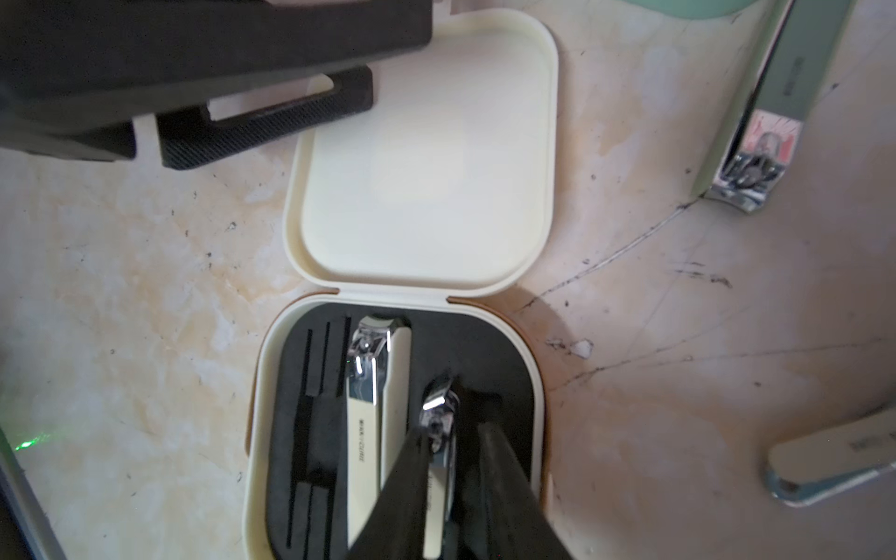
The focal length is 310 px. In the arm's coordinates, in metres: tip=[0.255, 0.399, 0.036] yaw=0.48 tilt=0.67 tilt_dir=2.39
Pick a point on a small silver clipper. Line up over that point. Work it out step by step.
Small silver clipper: pixel (439, 411)
Where the gripper would land: (451, 451)
Gap right in the image: about -0.004 m
Gap up in the image: about 0.011 m
Image right, in the arm's axes = (cos(yaw), sin(yaw)) = (cos(0.48), sin(0.48)) = (0.887, 0.462)
Image up, in the arm's axes = (-sin(yaw), cos(yaw)) = (-0.462, 0.887)
Move = gap right * image right + gap up * image up = -0.004 * (0.887, 0.462) + 0.011 * (-0.462, 0.887) = (-0.009, 0.008) m
Target = tip + move = (0.255, 0.399) + (-0.009, 0.008) = (0.246, 0.407) m
Distance to move = sqrt((-0.009)^2 + 0.008^2) = 0.012 m
Lined up before moving (within 0.02 m)? 0.012 < 0.02, so yes
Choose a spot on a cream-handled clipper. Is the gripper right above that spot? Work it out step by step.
Cream-handled clipper: pixel (373, 411)
Where the gripper would land: (451, 451)
Gap right in the image: about -0.026 m
Gap up in the image: about 0.010 m
Image right, in the arm's axes = (cos(yaw), sin(yaw)) = (cos(0.48), sin(0.48)) = (0.887, 0.462)
Image up, in the arm's axes = (-sin(yaw), cos(yaw)) = (-0.462, 0.887)
Move = gap right * image right + gap up * image up = -0.026 * (0.887, 0.462) + 0.010 * (-0.462, 0.887) = (-0.028, -0.003) m
Target = tip + move = (0.255, 0.399) + (-0.028, -0.003) = (0.227, 0.396) m
Distance to move = sqrt((-0.028)^2 + (-0.003)^2) = 0.028 m
Lined up (within 0.02 m)? 0.028 >= 0.02, so no
